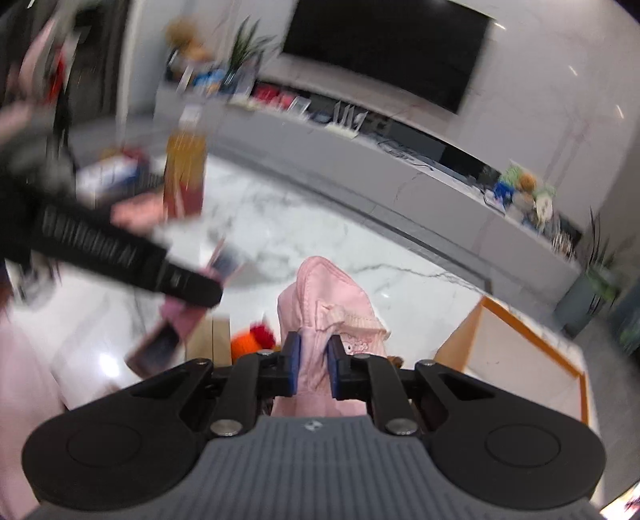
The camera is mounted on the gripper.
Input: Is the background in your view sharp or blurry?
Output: Somewhat blurry
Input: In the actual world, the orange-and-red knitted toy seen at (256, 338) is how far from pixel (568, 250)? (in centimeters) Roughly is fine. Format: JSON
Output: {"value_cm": 193}
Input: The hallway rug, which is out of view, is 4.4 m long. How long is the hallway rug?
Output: The hallway rug is 4.4 m long.
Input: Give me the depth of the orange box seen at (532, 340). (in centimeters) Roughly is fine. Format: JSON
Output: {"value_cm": 31}
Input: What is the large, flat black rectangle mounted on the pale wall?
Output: It is a television screen.
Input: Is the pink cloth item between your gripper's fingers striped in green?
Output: No, it has no green stripes.
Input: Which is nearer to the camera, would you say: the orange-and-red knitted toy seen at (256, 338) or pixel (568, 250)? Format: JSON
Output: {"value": "orange-and-red knitted toy seen at (256, 338)"}
